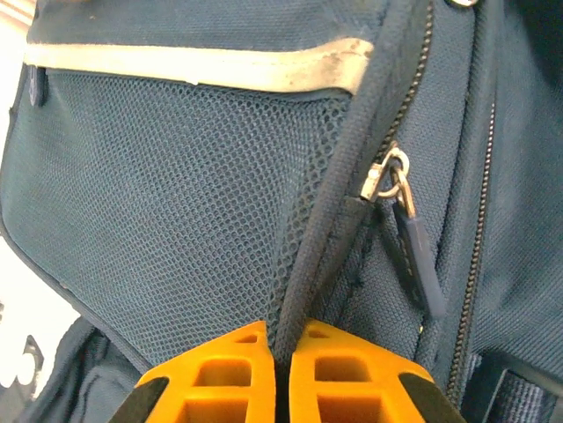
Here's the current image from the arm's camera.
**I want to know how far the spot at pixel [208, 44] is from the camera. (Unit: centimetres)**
10.1 cm.

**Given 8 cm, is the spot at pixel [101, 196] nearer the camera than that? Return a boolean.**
False

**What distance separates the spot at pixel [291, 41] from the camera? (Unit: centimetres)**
8.2 cm.

